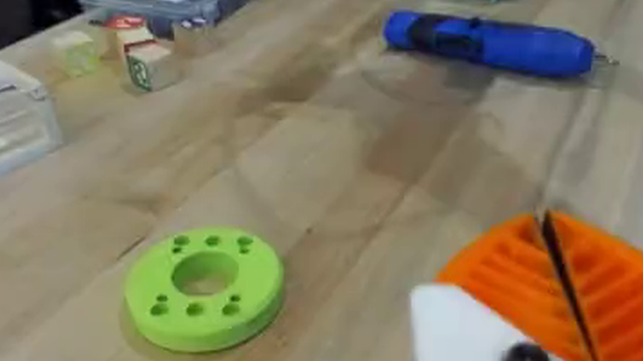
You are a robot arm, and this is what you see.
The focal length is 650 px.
- the point at (49, 327) observed depth: 38.0 cm
- the point at (105, 358) camera distance: 36.0 cm
- the point at (324, 153) or the point at (484, 340) nearer camera: the point at (484, 340)
- the point at (381, 128) distance from lens: 55.0 cm
- camera range to the point at (87, 38): 62.8 cm
- point-to-point distance the point at (449, 63)–the point at (105, 358): 43.3 cm
- the point at (449, 63) depth from viewpoint: 64.8 cm
- Euclidean the point at (324, 153)–the point at (49, 327): 23.3 cm
